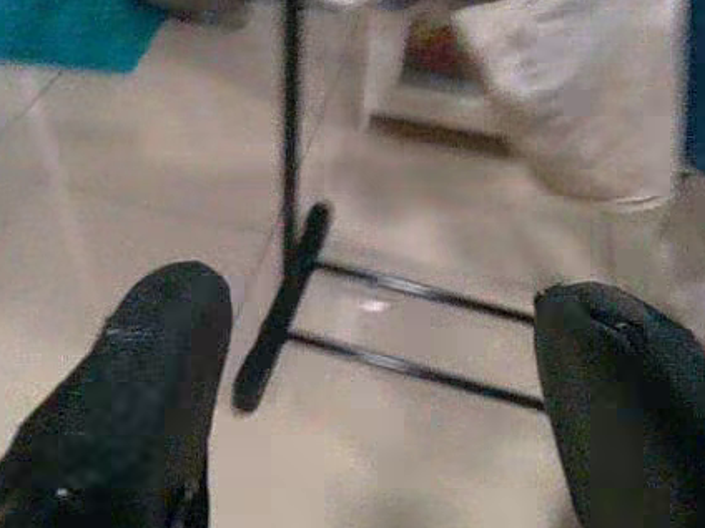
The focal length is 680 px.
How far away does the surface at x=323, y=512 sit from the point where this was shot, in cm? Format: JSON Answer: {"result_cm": 77.9}
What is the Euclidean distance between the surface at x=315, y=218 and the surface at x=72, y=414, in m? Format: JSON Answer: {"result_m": 1.012}
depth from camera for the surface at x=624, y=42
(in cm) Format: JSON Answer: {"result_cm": 46.8}
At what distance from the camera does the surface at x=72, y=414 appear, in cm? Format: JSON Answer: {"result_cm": 6.3}
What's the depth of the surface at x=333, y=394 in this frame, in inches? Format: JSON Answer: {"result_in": 34.2}
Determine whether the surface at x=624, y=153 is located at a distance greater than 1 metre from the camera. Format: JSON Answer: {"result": false}
